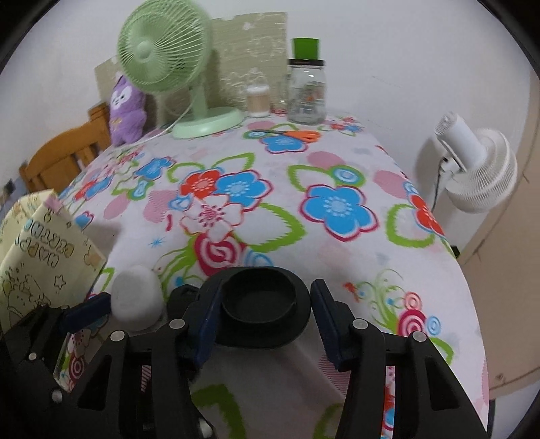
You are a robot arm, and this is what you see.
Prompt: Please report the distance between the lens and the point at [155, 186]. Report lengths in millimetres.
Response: ~255 mm

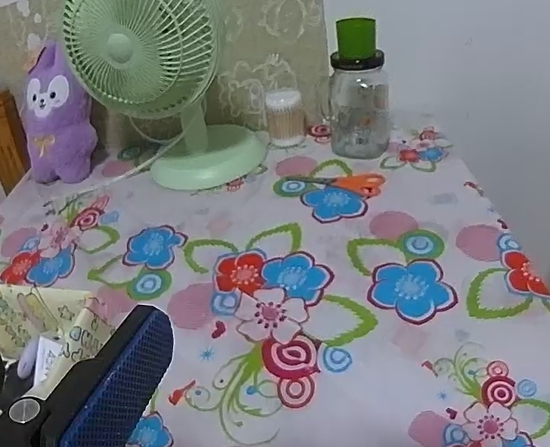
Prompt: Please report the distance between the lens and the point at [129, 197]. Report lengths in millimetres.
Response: ~628 mm

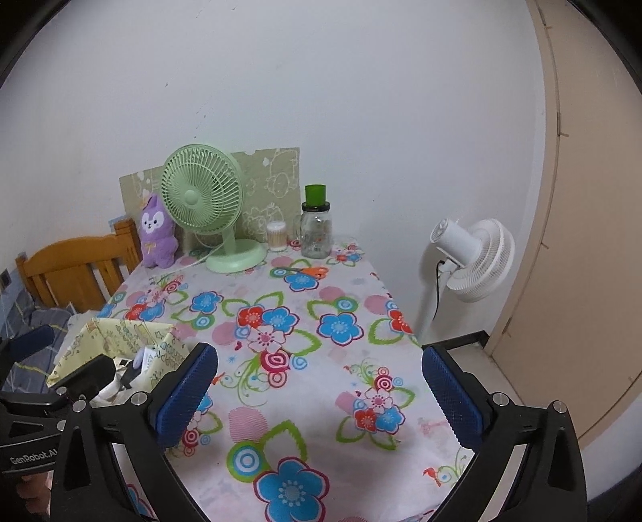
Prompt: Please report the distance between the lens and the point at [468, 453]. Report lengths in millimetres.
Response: ~207 mm

